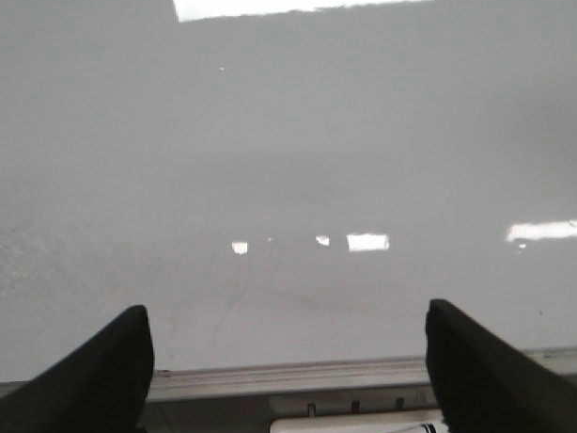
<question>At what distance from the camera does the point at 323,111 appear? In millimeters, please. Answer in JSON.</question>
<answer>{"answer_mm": 298}</answer>
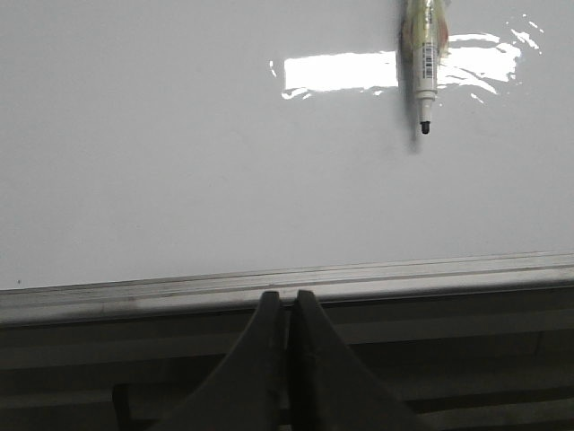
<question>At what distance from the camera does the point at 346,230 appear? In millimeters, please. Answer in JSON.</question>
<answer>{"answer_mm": 277}</answer>
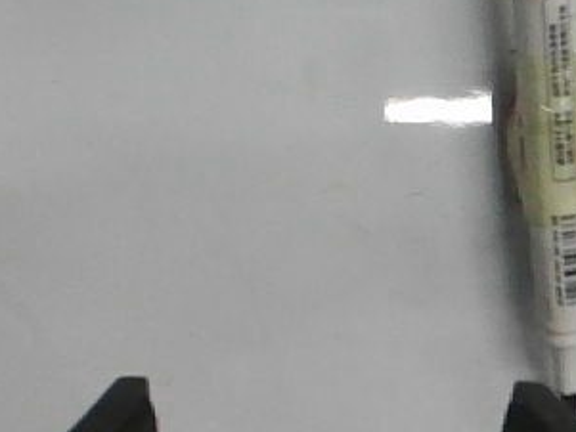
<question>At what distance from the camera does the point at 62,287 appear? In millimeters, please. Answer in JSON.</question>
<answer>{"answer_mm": 260}</answer>
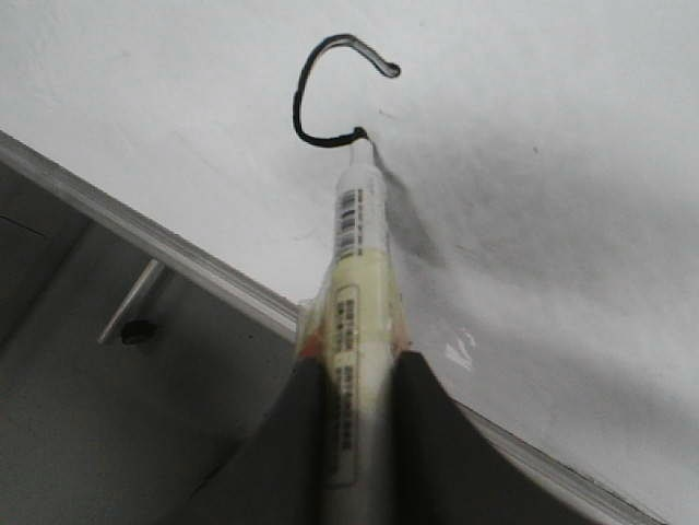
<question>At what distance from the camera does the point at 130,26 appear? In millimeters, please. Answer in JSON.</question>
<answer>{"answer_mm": 199}</answer>
